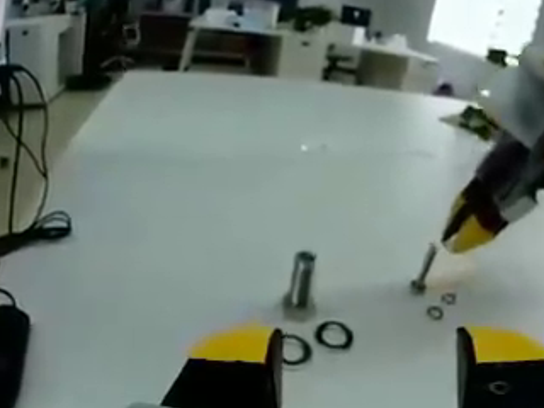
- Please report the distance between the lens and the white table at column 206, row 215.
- 47 centimetres.
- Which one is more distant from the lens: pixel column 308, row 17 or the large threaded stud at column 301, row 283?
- Pixel column 308, row 17.
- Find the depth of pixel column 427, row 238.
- 46 centimetres.
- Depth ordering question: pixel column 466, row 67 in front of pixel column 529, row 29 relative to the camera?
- No.
